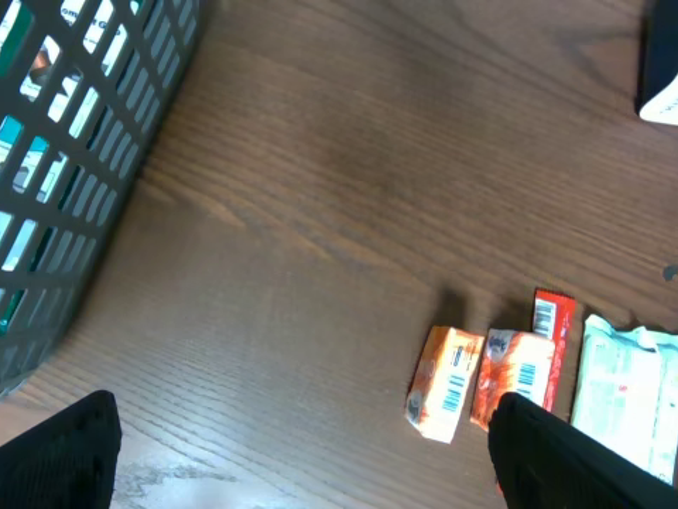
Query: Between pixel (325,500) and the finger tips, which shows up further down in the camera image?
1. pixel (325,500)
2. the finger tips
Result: 1. pixel (325,500)
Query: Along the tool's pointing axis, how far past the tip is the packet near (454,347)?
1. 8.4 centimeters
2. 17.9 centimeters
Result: 2. 17.9 centimeters
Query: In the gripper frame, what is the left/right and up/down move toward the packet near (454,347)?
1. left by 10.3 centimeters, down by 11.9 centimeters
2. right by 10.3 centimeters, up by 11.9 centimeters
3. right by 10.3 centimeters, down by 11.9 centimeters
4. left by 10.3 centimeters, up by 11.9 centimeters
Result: 3. right by 10.3 centimeters, down by 11.9 centimeters
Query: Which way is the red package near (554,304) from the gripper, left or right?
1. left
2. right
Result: 2. right
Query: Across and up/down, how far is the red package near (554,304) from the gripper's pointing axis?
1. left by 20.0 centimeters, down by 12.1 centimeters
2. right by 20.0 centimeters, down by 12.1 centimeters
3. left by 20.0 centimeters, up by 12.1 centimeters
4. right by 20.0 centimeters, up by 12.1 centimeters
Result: 2. right by 20.0 centimeters, down by 12.1 centimeters
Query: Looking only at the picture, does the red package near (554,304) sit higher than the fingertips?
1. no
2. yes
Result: 2. yes
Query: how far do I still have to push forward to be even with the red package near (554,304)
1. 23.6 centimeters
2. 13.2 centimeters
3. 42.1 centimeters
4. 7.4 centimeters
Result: 1. 23.6 centimeters
